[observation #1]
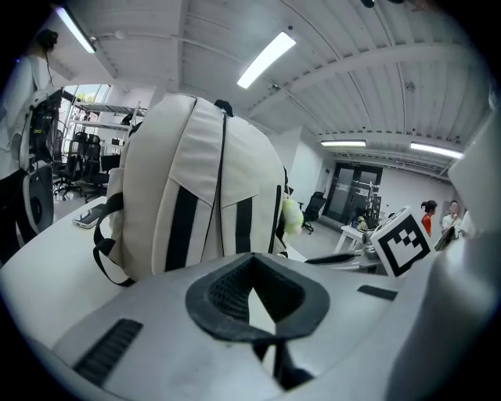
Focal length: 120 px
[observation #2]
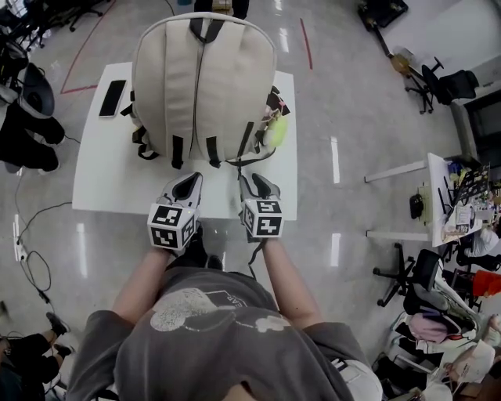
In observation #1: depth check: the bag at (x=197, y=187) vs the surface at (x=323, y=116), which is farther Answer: The surface at (x=323, y=116)
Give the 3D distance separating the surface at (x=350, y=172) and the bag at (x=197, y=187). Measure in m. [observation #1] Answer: About 5.50 metres
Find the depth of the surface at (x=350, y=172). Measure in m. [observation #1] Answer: About 3.82 metres
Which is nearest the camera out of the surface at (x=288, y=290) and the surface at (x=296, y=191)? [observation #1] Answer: The surface at (x=288, y=290)
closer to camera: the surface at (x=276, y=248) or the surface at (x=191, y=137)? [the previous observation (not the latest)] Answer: The surface at (x=191, y=137)
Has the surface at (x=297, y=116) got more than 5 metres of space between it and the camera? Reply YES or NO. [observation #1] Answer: NO
